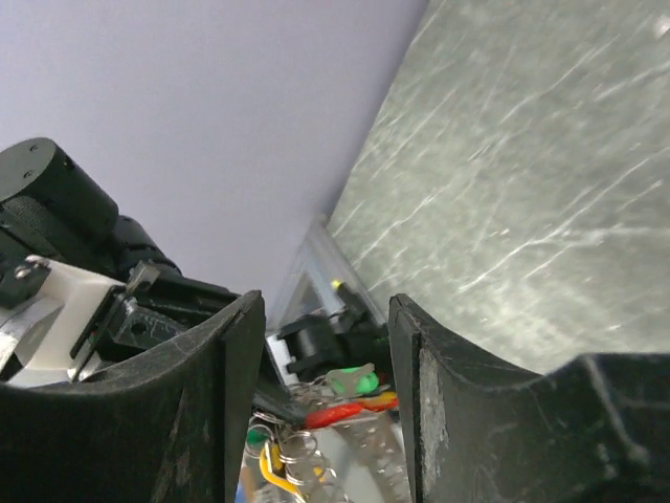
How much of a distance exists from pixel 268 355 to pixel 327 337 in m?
0.248

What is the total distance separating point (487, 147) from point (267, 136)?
343 mm

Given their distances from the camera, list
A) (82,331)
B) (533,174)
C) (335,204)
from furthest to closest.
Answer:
(335,204), (533,174), (82,331)

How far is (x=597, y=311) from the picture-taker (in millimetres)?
370

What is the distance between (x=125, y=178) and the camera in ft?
1.986

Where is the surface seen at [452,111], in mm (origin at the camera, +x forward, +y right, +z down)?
(532, 143, -177)

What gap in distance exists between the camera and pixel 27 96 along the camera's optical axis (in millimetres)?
497

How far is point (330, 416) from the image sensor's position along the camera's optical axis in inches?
10.44

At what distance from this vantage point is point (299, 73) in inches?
24.20

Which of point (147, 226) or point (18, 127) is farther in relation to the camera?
point (147, 226)

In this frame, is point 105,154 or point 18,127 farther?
point 105,154

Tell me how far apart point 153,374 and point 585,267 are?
0.403 meters

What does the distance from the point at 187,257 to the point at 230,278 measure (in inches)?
3.96

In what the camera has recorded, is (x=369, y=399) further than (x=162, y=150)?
No

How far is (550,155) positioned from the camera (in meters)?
0.420

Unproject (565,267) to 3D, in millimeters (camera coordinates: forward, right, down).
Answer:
(397, 216, 19)

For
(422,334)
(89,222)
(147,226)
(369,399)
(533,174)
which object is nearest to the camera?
(422,334)

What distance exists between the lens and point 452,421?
0.075 metres

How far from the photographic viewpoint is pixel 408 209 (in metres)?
0.585

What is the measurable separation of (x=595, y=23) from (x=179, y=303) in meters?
0.448

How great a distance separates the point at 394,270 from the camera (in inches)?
23.61

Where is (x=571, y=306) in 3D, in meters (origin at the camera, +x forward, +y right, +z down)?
(0.390, 0.218, 0.055)

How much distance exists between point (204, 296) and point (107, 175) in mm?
428
